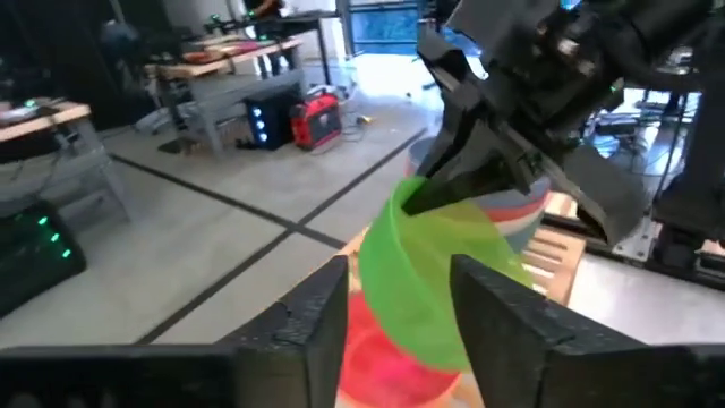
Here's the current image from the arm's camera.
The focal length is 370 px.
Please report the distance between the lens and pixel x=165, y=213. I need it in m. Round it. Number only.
2.7
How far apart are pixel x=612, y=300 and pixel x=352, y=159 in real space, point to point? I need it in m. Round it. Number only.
2.6
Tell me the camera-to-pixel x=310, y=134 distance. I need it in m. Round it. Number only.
3.3
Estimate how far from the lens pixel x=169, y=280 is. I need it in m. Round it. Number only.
2.0
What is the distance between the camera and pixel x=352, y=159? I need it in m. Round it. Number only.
3.1
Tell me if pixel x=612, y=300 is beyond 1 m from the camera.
No
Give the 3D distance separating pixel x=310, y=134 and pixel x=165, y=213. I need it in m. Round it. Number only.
1.4
